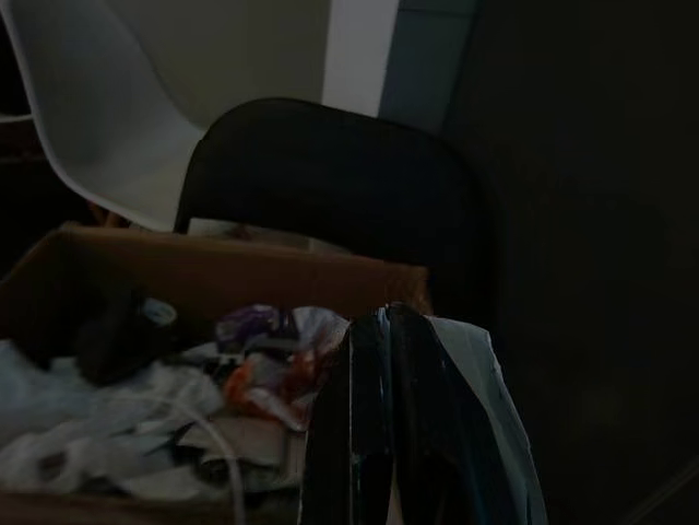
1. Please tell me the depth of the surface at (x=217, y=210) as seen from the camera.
Around 56.6 centimeters.
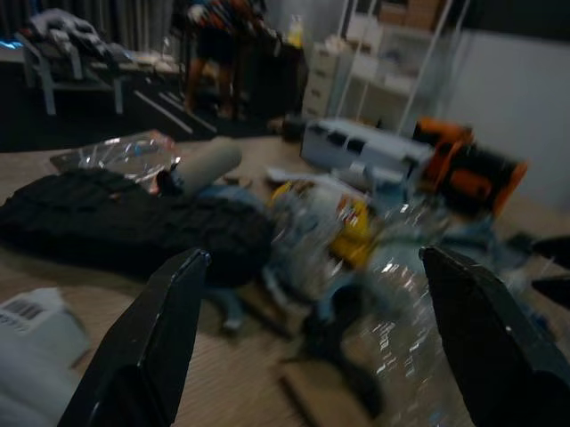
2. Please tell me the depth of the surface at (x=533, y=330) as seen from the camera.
Around 7.1 centimeters.
